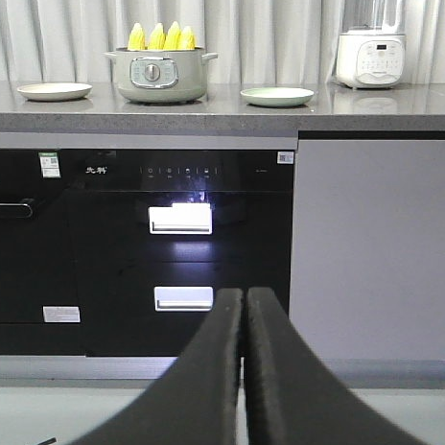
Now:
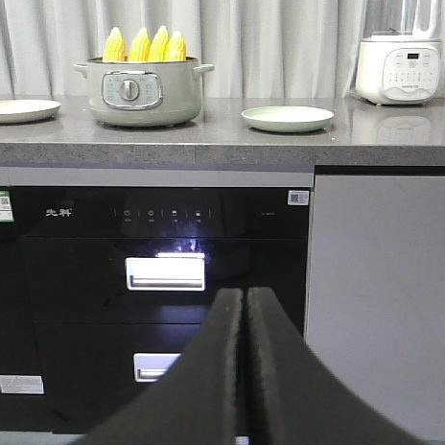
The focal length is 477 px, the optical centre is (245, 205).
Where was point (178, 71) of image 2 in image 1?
[190, 58]
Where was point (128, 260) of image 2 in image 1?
[150, 209]
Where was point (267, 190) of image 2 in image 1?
[260, 151]
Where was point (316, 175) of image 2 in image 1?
[299, 139]
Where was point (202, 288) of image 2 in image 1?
[209, 232]
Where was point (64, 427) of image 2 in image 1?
[96, 351]
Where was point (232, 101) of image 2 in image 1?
[231, 86]
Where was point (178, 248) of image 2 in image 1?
[190, 199]
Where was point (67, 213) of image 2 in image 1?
[103, 170]
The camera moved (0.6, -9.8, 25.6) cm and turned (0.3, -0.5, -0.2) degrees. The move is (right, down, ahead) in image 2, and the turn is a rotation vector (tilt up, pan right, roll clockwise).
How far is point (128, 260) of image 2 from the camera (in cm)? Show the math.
Match in image 1: (150, 209)
Lens distortion: small
Without the rotation = (150, 209) rotated by (-0.3, 0.5, 0.2) degrees = (154, 211)
Disparity in y = 211 - 260 = -49 px
Pixels from centre = 211 - 205 = 6 px
Depth = (focal length * move down - pixels from centre * move ahead) / disparity = (477 * (-9.8) - 6 * 25.6) / (-49) = (-4674.6 - 153.6) / (-49) = -4828.2 / (-49) = 98.5 cm
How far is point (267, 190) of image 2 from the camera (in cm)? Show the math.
Match in image 1: (260, 151)
Lens distortion: small
Without the rotation = (260, 151) rotated by (-0.3, 0.5, 0.2) degrees = (264, 154)
Disparity in y = 154 - 190 = -36 px
Pixels from centre = 154 - 205 = -51 px
Depth = (focal length * move down - pixels from centre * move ahead) / disparity = (477 * (-9.8) - (-51) * 25.6) / (-36) = (-4674.6 - (-1305.6)) / (-36) = -3369 / (-36) = 93.6 cm
